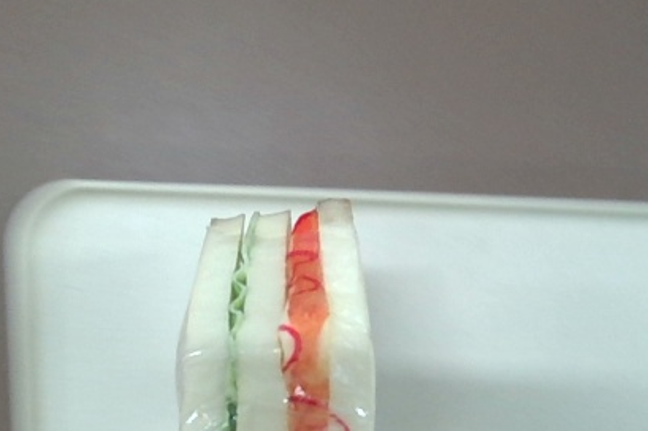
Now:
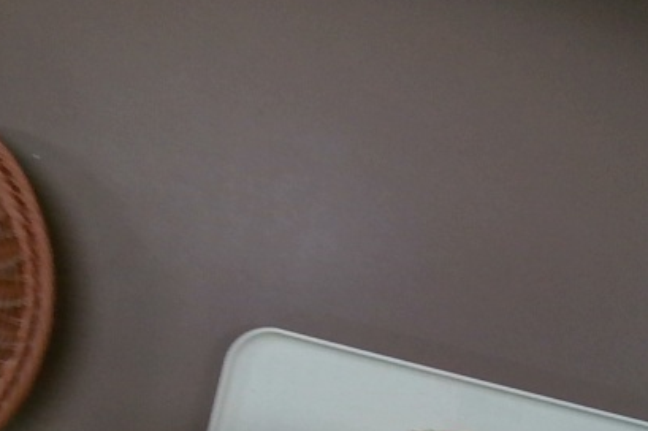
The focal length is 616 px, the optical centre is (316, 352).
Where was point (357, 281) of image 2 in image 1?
[184, 85]
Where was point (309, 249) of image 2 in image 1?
[99, 51]
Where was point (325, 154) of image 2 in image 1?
out of view
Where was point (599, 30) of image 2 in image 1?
out of view
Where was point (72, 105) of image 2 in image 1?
out of view
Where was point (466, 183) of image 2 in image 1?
out of view
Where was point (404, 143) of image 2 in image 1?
out of view
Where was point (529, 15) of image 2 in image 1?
out of view
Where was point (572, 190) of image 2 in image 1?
out of view
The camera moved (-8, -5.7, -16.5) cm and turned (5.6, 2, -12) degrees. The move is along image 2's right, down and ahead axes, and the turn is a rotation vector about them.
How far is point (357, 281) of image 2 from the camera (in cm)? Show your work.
In image 1: (184, 85)
Lens distortion: small
Corrected for the turn = (184, 85) rotated by (-5.6, -2, 12) degrees = (218, 129)
Parallax in y = 129 - 281 = -152 px
Pixels from centre = 129 - 352 = -223 px
Depth = (focal length · move down - pixels from centre · move ahead) / parallax = (616 · (-5.7) - (-223) · (-16.5)) / (-152) = (-3511.2 - 3679.5) / (-152) = -7190.7 / (-152) = 47.3 cm
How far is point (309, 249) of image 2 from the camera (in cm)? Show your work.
In image 1: (99, 51)
Lens distortion: small
Corrected for the turn = (99, 51) rotated by (-5.6, -2, 12) degrees = (144, 81)
Parallax in y = 81 - 249 = -168 px
Pixels from centre = 81 - 352 = -271 px
Depth = (focal length · move down - pixels from centre · move ahead) / parallax = (616 · (-5.7) - (-271) · (-16.5)) / (-168) = (-3511.2 - 4471.5) / (-168) = -7982.7 / (-168) = 47.5 cm
